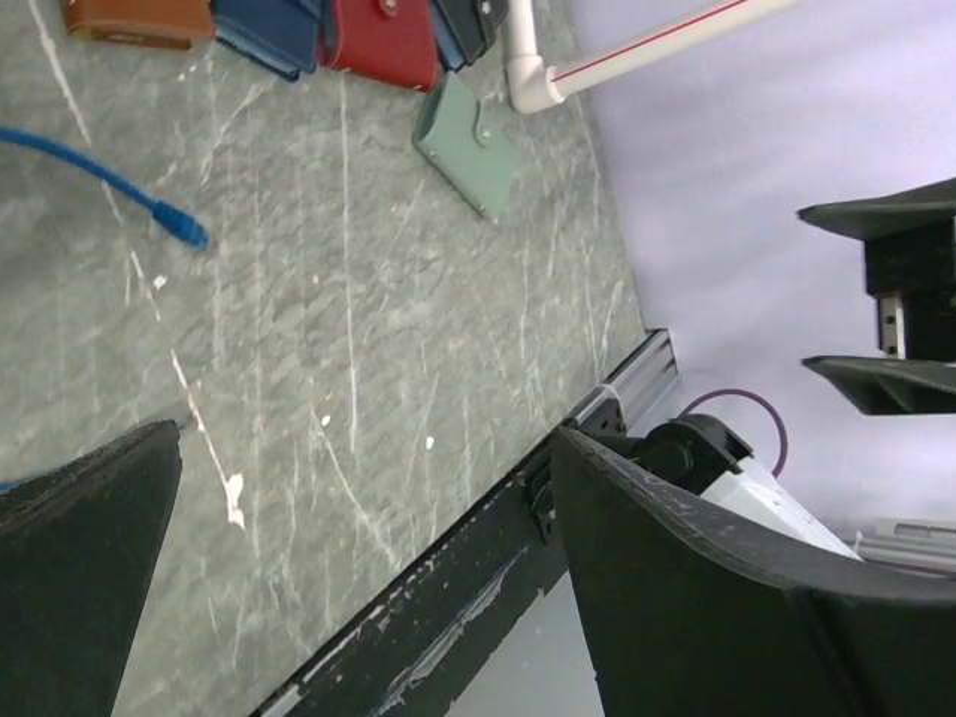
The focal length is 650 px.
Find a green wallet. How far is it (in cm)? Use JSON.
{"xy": [462, 142], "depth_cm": 52.8}
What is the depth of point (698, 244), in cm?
78.1
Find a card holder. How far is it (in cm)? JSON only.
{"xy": [269, 29], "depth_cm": 39.4}
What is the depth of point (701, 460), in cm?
54.8
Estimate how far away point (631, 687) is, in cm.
10.0
